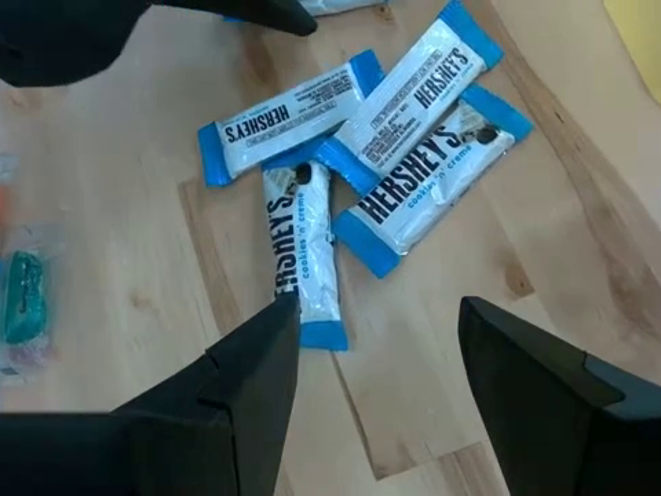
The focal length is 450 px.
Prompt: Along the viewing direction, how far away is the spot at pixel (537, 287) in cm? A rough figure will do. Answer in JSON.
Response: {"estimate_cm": 18}

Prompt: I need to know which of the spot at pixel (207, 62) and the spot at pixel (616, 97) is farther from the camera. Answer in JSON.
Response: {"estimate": "spot at pixel (207, 62)"}

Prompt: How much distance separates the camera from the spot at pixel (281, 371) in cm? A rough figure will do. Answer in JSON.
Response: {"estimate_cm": 8}

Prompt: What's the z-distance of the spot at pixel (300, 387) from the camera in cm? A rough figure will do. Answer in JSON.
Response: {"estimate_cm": 19}

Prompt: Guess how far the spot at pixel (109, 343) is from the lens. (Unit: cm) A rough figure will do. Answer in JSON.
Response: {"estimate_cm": 21}

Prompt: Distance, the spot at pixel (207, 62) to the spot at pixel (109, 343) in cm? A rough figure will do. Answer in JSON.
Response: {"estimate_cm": 15}

